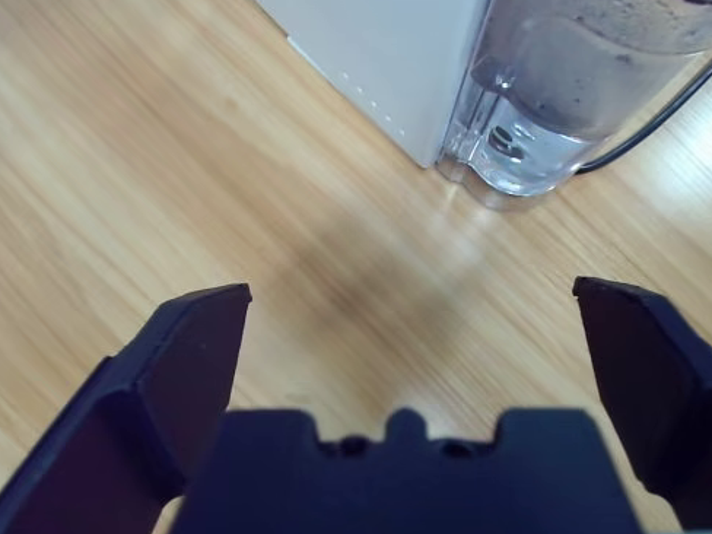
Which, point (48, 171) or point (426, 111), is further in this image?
point (48, 171)

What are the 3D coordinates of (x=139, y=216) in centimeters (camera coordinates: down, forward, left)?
(-2.9, 27.7, 12.8)

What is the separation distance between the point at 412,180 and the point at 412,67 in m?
0.08

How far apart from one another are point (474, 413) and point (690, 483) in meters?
0.18

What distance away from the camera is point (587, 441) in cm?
4.8

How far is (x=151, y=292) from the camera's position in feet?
0.87

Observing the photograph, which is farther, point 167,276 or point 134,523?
point 167,276

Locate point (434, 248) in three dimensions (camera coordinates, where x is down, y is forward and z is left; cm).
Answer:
(-1.1, 26.9, -4.9)

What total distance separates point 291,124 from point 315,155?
2.6cm

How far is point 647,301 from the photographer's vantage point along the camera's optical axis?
3.36 inches

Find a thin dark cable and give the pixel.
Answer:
(699, 83)

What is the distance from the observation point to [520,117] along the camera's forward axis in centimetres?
19.0

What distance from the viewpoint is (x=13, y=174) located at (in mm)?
286

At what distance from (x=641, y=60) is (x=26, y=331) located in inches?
12.67

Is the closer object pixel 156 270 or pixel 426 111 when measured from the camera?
pixel 426 111

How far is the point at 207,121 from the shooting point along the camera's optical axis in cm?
29.1

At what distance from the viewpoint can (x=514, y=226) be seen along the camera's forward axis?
271 millimetres

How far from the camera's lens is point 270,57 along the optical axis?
301 millimetres
